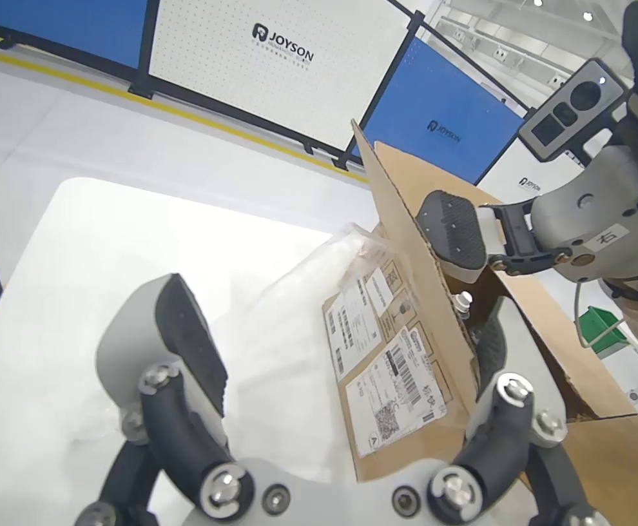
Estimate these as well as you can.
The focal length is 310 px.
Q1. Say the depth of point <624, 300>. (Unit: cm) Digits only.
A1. 18.0

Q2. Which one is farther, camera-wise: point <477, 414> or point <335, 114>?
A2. point <335, 114>

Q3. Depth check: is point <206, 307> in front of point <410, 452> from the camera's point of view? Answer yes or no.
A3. no

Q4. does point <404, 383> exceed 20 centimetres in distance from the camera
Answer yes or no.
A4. yes

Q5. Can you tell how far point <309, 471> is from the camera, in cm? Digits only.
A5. 27.5

